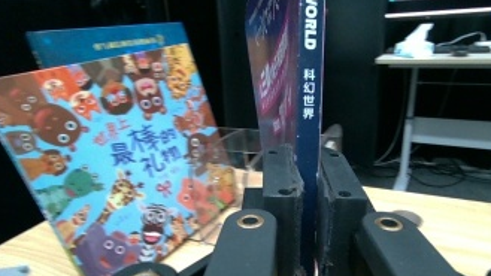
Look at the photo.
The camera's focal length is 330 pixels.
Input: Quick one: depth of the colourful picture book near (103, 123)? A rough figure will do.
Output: 38 cm
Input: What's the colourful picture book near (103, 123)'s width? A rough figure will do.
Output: 26 cm
